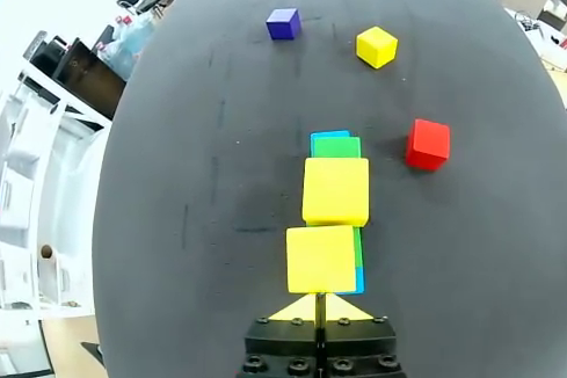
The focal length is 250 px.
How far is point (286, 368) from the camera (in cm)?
6.4
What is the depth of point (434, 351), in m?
0.166
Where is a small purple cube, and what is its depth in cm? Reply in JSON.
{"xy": [283, 22], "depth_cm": 22.4}
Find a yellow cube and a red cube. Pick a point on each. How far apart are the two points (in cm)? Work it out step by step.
Yellow cube: at (320, 252), depth ≈ 11.0 cm
Red cube: at (428, 147), depth ≈ 17.5 cm
Difference across the image ≈ 10.7 cm
Depth difference = 17.5 - 11.0 = 6.5 cm
Distance = √(difference across the image² + depth difference²) = √(10.7² + 6.5²) = 12.5 cm
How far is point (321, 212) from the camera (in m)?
0.116
